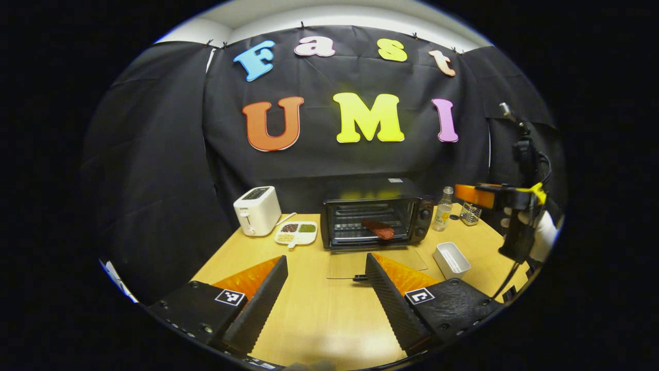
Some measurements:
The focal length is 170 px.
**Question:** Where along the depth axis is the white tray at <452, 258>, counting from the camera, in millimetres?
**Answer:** Approximately 341 millimetres.

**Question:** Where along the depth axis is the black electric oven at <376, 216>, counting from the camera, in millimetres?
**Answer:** Approximately 597 millimetres.

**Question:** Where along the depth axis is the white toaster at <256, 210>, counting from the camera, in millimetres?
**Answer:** Approximately 531 millimetres.

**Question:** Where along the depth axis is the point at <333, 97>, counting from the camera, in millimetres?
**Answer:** Approximately 662 millimetres.

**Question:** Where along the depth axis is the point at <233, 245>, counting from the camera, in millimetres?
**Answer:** Approximately 513 millimetres.

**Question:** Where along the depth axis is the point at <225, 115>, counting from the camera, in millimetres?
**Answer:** Approximately 619 millimetres.

